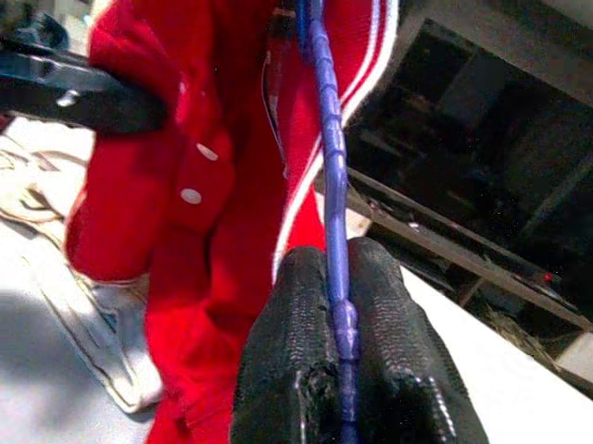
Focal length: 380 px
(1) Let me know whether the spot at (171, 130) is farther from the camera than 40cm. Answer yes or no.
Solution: no
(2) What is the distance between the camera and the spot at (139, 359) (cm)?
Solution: The camera is 25cm from the spot at (139, 359).
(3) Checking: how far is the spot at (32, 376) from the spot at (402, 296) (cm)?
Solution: The distance is about 25cm.
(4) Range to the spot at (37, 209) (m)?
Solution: About 0.32m.
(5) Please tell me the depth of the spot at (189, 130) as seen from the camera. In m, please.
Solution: Roughly 0.18m.
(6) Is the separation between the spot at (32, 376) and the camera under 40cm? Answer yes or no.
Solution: yes
